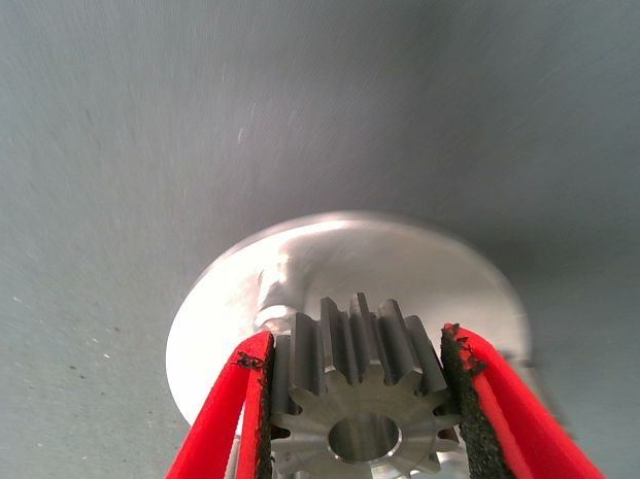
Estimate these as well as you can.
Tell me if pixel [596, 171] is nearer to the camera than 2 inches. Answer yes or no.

no

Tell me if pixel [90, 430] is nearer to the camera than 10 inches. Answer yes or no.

yes

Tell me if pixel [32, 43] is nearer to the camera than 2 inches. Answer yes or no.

no

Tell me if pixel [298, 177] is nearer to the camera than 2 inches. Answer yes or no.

no

